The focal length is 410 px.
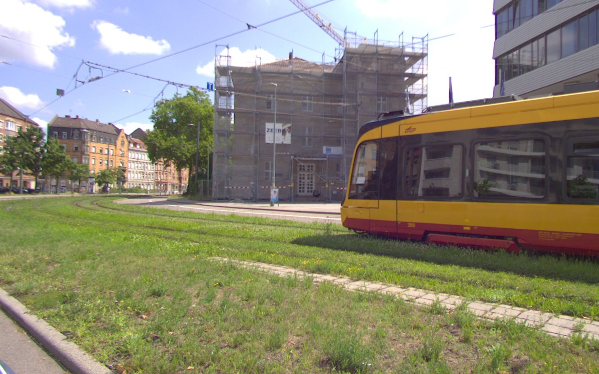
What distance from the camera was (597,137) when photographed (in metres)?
7.03

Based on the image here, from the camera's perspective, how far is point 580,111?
7.27 m

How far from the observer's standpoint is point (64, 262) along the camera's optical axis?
7.50m

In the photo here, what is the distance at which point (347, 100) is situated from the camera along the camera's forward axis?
41.2 metres

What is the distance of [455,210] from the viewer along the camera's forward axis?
8897 millimetres

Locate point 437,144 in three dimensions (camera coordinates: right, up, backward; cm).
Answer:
(323, 97, -926)

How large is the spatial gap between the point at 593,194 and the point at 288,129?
3321cm

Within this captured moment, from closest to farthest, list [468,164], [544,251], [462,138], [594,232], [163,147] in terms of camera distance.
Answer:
[594,232]
[544,251]
[462,138]
[468,164]
[163,147]

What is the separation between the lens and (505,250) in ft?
25.2

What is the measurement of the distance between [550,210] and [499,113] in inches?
85.9

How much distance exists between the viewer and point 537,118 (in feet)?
25.6

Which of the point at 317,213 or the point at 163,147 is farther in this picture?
the point at 163,147

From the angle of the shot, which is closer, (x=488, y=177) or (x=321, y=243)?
(x=488, y=177)

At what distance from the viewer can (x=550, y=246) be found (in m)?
7.58

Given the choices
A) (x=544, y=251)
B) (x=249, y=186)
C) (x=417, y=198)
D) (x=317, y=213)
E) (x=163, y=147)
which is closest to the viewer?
(x=544, y=251)

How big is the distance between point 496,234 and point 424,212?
1.71 m

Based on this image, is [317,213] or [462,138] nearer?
[462,138]

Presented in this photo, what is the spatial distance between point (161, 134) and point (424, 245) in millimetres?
58702

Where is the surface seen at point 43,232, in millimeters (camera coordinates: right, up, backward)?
(-7739, -1338, -13008)

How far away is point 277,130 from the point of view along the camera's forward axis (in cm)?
3893

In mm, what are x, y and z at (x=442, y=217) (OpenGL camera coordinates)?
(3284, -692, -9134)

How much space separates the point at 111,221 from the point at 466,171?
13.9 meters

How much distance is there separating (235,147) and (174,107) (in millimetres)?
28290
